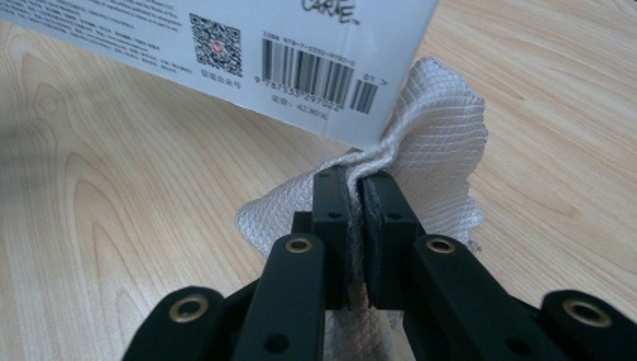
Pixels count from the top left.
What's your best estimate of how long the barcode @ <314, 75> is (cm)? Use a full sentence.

The real-world length of the barcode @ <314, 75> comes to approximately 2.4 cm.

